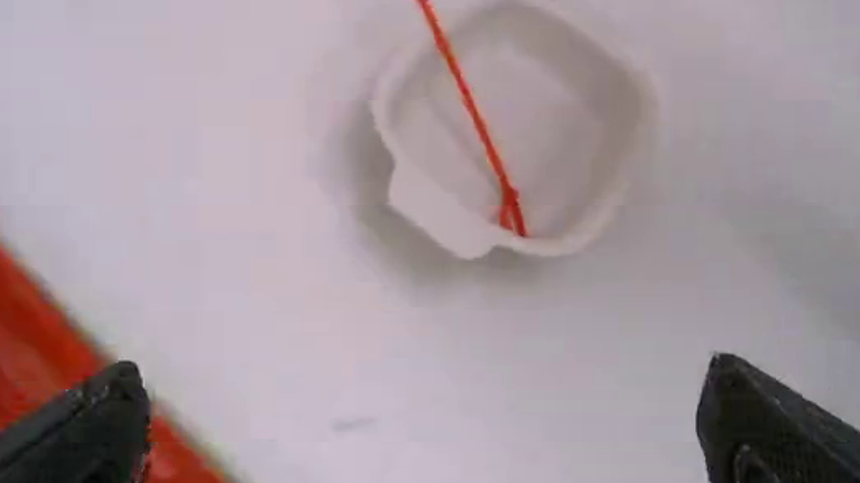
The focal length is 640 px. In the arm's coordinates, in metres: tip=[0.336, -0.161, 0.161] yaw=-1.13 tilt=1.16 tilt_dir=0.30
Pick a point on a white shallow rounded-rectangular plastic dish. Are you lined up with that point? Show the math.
White shallow rounded-rectangular plastic dish: at (569, 112)
Where the gripper would land, going straight down: below the image
Error right in the image ≈ 0.164 m
Error up in the image ≈ 0.271 m
Image right, in the arm's axes = (cos(yaw), sin(yaw)) = (cos(-1.13), sin(-1.13)) = (0.427, -0.904)
Image up, in the arm's axes = (-sin(yaw), cos(yaw)) = (0.904, 0.427)
Move = error right × image right + error up × image up = 0.164 × (0.427, -0.904) + 0.271 × (0.904, 0.427) = (0.315, -0.033) m
Goal = tip + move = (0.336, -0.161) + (0.315, -0.033) = (0.651, -0.194) m
Distance to move = √(0.315² + (-0.033)²) = 0.317 m
Lined up (within 0.02 m)? 0.317 ≥ 0.02, so no
